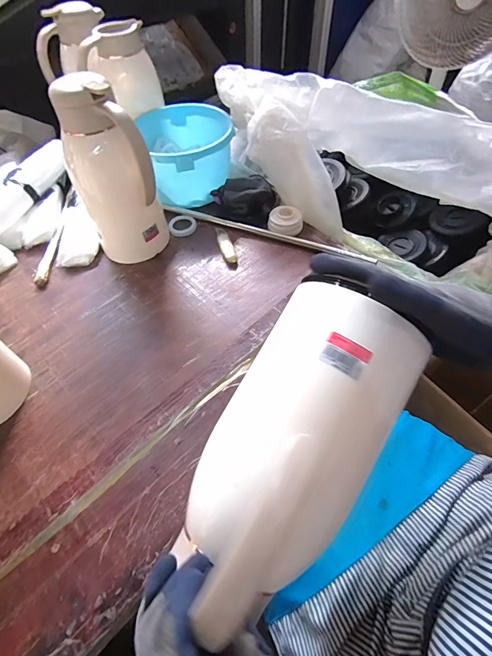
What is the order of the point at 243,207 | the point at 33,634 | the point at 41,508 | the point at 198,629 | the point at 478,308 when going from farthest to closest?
the point at 243,207, the point at 41,508, the point at 33,634, the point at 478,308, the point at 198,629

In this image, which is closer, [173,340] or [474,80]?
[173,340]

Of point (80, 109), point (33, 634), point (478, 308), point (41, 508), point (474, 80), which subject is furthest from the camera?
point (474, 80)

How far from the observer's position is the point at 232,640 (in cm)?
22.7

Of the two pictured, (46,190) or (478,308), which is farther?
(46,190)

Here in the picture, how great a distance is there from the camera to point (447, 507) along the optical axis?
1.453ft

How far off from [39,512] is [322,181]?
0.702m

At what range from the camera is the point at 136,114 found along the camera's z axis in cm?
79.2

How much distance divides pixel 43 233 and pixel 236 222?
1.274ft

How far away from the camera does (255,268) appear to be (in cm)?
66.5

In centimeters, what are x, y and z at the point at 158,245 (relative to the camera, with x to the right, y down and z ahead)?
(-16.6, -15.7, 68.7)

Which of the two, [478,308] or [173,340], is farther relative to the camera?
[173,340]

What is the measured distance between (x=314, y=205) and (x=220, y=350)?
365 millimetres

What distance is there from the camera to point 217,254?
0.688 meters

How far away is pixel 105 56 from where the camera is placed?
2.359ft

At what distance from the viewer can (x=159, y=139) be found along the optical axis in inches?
32.08

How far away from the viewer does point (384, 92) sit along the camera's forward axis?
92.4cm

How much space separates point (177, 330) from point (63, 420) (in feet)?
0.679

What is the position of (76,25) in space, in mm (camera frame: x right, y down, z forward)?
(-348, -622, 747)

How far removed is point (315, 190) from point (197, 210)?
0.245 meters

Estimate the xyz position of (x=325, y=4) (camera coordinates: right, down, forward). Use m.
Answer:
(0.395, -1.609, 1.809)

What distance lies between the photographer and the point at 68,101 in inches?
19.91

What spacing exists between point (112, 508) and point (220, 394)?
19.3 cm
